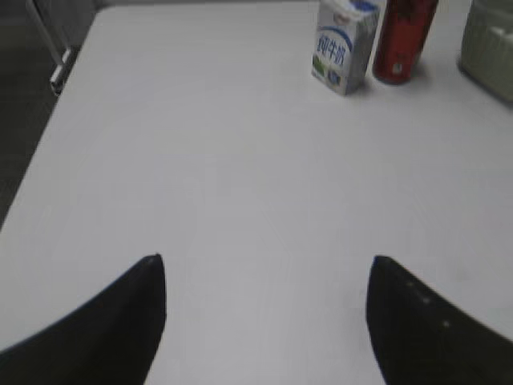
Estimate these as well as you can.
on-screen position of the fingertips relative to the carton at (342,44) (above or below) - below
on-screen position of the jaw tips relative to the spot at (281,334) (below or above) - above
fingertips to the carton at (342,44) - right by 9.4 cm; up by 6.0 cm; forward by 39.1 cm
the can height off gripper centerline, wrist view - up by 6.4 cm
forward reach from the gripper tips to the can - 40.1 cm
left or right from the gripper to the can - right
